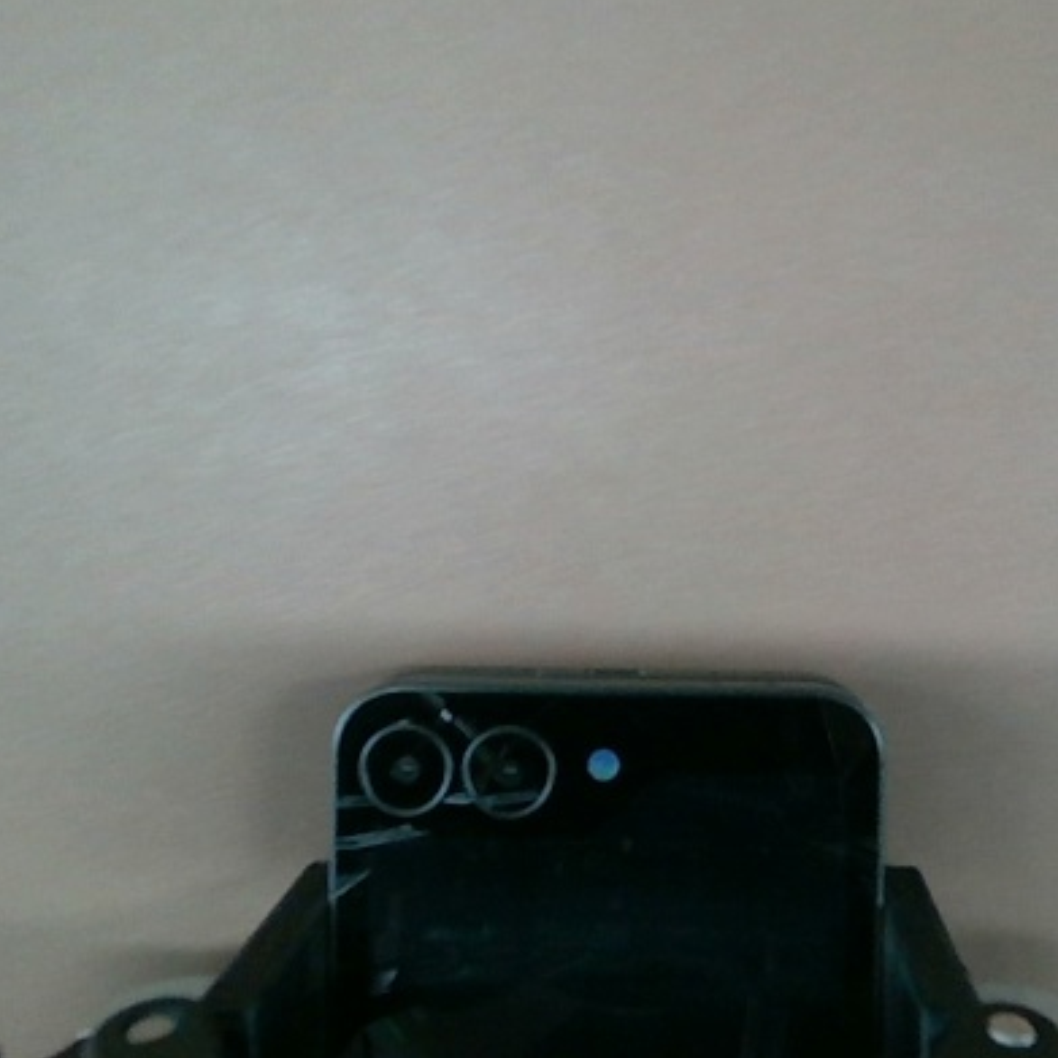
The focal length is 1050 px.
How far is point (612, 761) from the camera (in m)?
0.13
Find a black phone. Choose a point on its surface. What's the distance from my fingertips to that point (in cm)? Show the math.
Where the fingertips would meet: pixel (613, 906), depth ≈ 16.4 cm
Black phone: pixel (607, 878), depth ≈ 13.2 cm
Forward = object depth - fingertip depth = 13.2 - 16.4 = -3.2 cm
Right of the fingertips ≈ 0.1 cm
Down from the fingertips ≈ -1.6 cm
Straight-line distance = √(forward² + right² + down²) = √((-3.2)² + 0.1² + (-1.6)²) = 3.6 cm
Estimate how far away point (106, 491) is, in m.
0.15
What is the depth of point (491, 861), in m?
0.13
